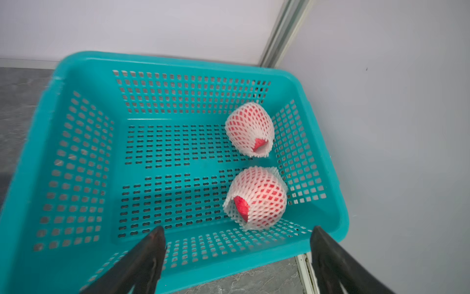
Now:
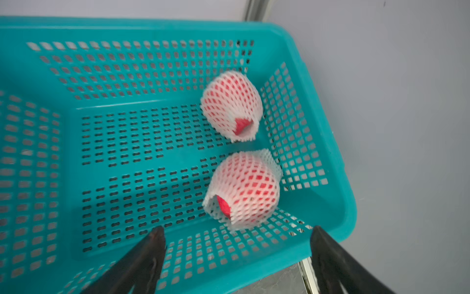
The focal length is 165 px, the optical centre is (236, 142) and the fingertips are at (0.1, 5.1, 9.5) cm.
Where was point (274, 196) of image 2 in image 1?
[282, 203]
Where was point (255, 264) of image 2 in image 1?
[258, 253]
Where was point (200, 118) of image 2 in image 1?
[221, 136]
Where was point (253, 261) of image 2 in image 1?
[257, 251]
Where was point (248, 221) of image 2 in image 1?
[260, 221]
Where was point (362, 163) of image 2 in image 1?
[354, 184]
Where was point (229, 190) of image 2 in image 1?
[248, 193]
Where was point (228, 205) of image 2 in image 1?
[246, 205]
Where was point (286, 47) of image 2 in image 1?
[295, 89]
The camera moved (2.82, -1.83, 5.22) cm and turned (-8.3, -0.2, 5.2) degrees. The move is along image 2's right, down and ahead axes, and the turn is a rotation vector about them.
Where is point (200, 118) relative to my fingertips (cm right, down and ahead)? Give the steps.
Same point in image 1: (221, 136)
Lens distortion: small
Without the rotation = (221, 136) rotated by (8.3, 0.2, -5.2) degrees = (220, 113)
Disparity in x = 220 - 200 = 20 px
Pixels from centre = 220 - 236 = -16 px
Depth = (focal length * move right - pixels from centre * move ahead) / disparity = (165 * 2.82 - (-16) * 5.22) / 20 = (465.3 - (-83.52)) / 20 = 548.82 / 20 = 27.4 cm
Right of the camera ~ -5.9 cm
Down from the camera ~ -3.8 cm
From the fingertips = (right, down, depth) - fingertips = (-5.9, -3.8, 27.4) - (0.1, 5.1, 9.5) = (-6.0, -8.9, 17.9) cm
Between the fingers? no
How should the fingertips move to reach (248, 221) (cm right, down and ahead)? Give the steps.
Same point in image 1: (260, 221)
Lens distortion: small
Without the rotation = (260, 221) rotated by (8.3, 0.2, -5.2) degrees = (265, 191)
Disparity in y = 191 - 221 = -30 px
Pixels from centre = 191 - 142 = 49 px
Depth = (focal length * move down - pixels from centre * move ahead) / disparity = (165 * (-1.83) - 49 * 5.22) / (-30) = (-301.95 - 255.78) / (-30) = -557.73 / (-30) = 18.6 cm
Right of the camera ~ 1.3 cm
Down from the camera ~ 8.2 cm
From the fingertips = (right, down, depth) - fingertips = (1.3, 8.2, 18.6) - (0.1, 5.1, 9.5) = (1.2, 3.1, 9.1) cm
Between the fingers? no
